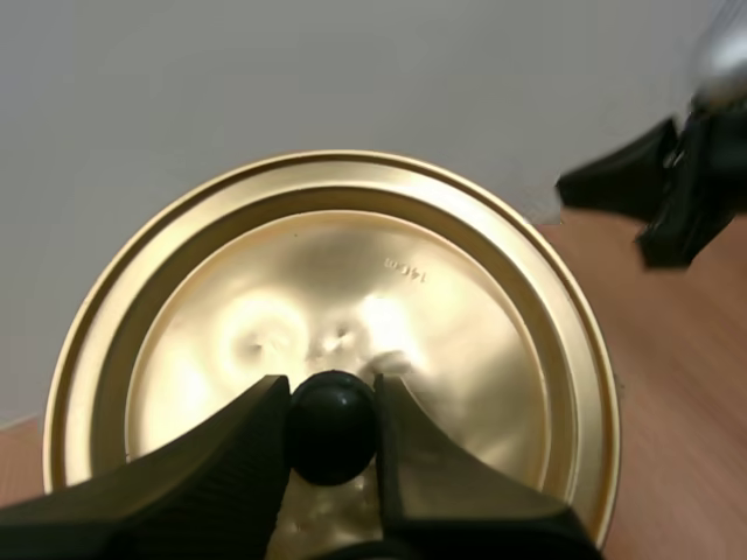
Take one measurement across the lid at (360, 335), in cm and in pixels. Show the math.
True size ≈ 16.2 cm
Endpoints: (81, 309), (607, 359)
Apparent size = √((607 − 81)² + (359 − 309)²) = 528 px
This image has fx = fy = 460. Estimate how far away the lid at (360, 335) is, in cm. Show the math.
Distance from the camera = focal length × true size ÷ apparent size = 460 × 16.2 ÷ 528 = 14.1 cm
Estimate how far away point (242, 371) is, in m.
0.144
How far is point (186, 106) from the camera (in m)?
0.295
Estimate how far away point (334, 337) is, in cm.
14.8
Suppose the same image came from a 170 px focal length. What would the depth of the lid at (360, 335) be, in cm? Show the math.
Distance from the camera = focal length × true size ÷ apparent size = 170 × 16.2 ÷ 528 = 5.2 cm
